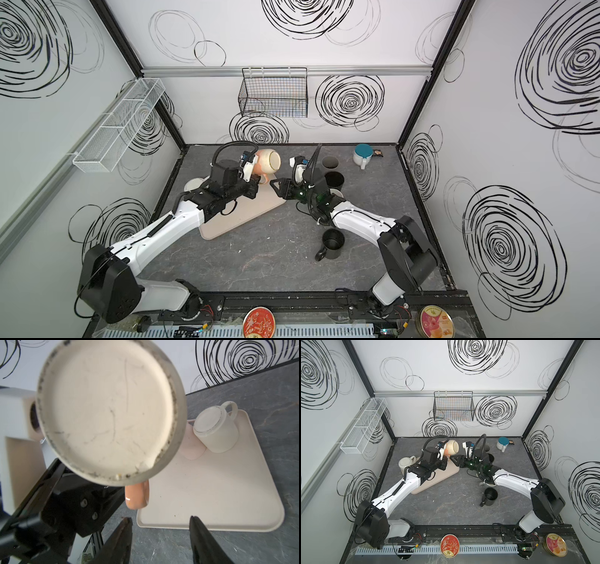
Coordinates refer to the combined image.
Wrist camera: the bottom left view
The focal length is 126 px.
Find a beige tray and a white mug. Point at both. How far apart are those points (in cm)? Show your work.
Beige tray: pixel (237, 495), depth: about 25.4 cm
White mug: pixel (216, 430), depth: about 27.0 cm
Difference in the image plane: about 12.9 cm
Depth difference = 27.0 - 25.4 = 1.6 cm
Total distance = sqrt(difference in the image plane^2 + depth difference^2) = sqrt(12.9^2 + 1.6^2) = 13.0 cm
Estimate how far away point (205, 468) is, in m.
0.335
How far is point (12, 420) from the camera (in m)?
0.083
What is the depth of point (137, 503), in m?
0.103
